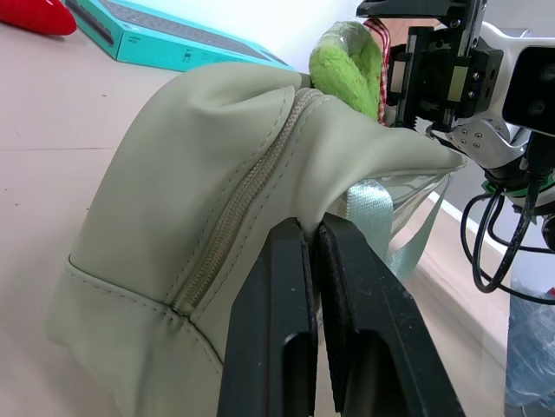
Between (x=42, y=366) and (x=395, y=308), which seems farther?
(x=42, y=366)

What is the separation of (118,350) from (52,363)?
0.146ft

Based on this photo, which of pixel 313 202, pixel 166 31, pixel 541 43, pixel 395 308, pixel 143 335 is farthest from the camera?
pixel 166 31

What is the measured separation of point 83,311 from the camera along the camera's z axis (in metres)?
0.122

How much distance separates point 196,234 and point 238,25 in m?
0.797

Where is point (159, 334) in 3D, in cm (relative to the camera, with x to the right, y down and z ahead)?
(-4.3, 4.5, 12.1)

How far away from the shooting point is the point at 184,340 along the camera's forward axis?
4.69 inches

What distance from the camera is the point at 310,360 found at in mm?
60

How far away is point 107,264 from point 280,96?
82mm

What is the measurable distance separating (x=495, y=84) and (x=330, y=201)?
0.165 metres

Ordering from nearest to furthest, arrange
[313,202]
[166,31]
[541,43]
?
[313,202], [541,43], [166,31]

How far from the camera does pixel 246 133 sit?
0.107m

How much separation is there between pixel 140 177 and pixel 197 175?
0.019 meters

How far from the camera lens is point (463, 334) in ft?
1.174

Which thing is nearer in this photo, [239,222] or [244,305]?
[244,305]

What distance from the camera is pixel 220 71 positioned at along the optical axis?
0.381 feet

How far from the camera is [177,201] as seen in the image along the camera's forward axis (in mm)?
113

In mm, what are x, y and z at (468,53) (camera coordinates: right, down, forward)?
(103, -85, 186)

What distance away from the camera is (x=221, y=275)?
4.55 inches

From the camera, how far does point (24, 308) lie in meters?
0.154

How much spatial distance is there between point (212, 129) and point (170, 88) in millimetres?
22

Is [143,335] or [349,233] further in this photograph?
[143,335]

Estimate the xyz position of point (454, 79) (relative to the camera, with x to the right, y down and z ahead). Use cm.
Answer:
(9.8, -7.3, 19.2)
